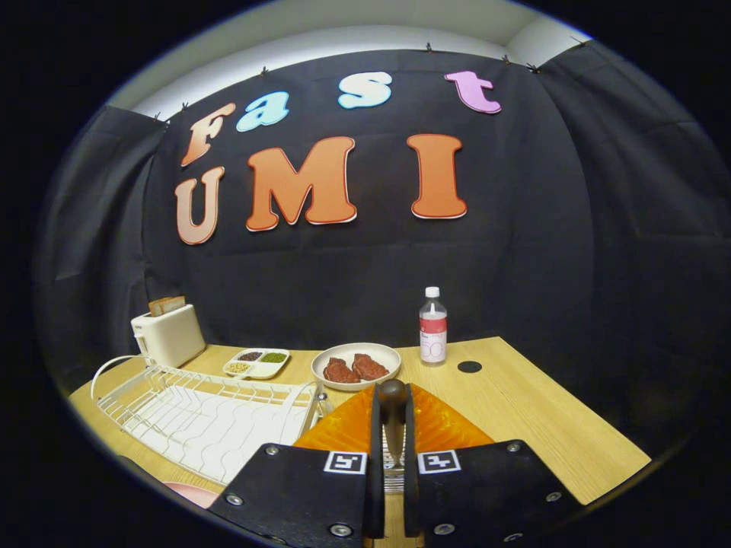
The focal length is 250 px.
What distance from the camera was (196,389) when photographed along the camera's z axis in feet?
1.222

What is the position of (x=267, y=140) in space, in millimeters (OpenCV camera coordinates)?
(-331, -498, 657)

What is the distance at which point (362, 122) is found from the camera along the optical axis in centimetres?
61.5

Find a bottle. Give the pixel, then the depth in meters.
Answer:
(432, 325), 0.471 meters

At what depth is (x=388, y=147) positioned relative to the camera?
0.613 metres

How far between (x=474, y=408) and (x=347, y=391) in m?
0.229

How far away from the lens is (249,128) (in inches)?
26.14

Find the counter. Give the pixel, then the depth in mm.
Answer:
(544, 411), 249 mm

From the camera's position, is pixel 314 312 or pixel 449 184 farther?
pixel 314 312

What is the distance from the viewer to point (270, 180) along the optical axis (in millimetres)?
667

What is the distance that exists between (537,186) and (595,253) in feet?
0.963

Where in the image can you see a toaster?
[168, 333]

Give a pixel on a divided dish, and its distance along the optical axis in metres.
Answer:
(256, 363), 0.517 metres

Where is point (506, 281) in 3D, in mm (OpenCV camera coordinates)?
(390, 20, 614)

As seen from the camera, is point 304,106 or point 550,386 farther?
point 304,106

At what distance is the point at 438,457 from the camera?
5.8 centimetres

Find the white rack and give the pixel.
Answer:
[201, 415]

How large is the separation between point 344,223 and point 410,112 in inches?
17.73

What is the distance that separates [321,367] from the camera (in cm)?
50.8

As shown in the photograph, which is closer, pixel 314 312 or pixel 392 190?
pixel 392 190

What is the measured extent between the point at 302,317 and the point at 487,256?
55.5 cm

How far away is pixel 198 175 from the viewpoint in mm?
701
